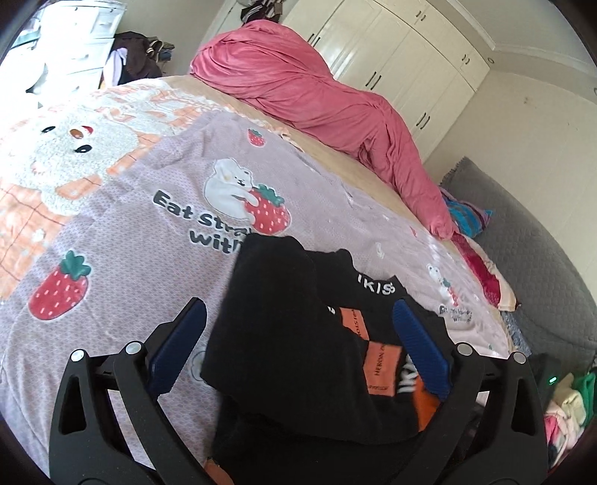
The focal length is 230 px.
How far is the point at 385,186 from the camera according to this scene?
1129 millimetres

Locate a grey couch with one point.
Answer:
[522, 261]

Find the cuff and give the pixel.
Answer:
(425, 405)

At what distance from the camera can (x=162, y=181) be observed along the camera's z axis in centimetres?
25.1

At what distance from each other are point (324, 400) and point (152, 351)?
0.466 feet

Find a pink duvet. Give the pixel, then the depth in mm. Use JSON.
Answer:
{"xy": [317, 86], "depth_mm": 891}

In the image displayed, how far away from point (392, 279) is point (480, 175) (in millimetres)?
2026

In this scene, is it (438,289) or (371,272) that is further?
(438,289)

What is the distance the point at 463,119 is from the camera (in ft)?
6.779

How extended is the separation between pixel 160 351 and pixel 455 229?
66.03 inches

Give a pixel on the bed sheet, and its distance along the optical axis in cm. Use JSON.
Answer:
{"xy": [131, 224], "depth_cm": 19.2}

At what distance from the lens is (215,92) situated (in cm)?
80.9

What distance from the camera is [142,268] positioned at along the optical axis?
0.577 ft

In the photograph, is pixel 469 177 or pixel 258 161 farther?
pixel 469 177

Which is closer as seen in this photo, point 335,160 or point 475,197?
point 335,160

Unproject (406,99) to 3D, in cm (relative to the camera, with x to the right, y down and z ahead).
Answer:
(126.7, -162.2, 211.9)

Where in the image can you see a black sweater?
[276, 284]

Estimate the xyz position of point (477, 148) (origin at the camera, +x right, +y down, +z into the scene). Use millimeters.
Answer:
(1995, -1001, 1843)

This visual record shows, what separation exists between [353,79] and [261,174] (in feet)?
7.816

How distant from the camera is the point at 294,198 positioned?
426 millimetres

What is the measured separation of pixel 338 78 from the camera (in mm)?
2043

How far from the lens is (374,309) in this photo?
31.3 centimetres
